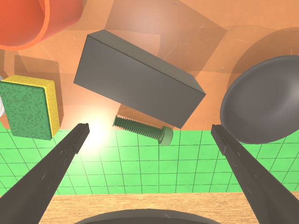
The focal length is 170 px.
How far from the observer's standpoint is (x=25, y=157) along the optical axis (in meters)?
0.322

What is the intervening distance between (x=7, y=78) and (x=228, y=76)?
30.2 cm

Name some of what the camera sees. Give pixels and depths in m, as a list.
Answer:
- bolt (146, 130): 0.262 m
- block (137, 79): 0.173 m
- bowl (263, 101): 0.256 m
- sponge (30, 107): 0.228 m

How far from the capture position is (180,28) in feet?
0.688

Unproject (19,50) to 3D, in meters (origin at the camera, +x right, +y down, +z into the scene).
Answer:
(-0.173, -0.081, 0.223)

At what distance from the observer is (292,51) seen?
224 millimetres

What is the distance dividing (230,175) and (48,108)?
356 mm

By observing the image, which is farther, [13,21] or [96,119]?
[96,119]

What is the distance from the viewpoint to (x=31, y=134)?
0.827 feet

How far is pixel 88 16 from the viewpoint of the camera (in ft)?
0.666

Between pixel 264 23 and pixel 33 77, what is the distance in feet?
1.031

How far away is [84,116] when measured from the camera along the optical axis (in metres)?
0.274

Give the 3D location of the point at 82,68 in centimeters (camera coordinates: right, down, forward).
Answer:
(-6.6, -4.3, 16.7)

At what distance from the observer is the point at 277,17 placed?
0.668ft

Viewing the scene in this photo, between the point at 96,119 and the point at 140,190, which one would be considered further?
the point at 140,190

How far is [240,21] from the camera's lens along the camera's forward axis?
206 mm

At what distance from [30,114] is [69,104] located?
0.053 metres

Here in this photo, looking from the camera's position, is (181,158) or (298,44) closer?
(298,44)
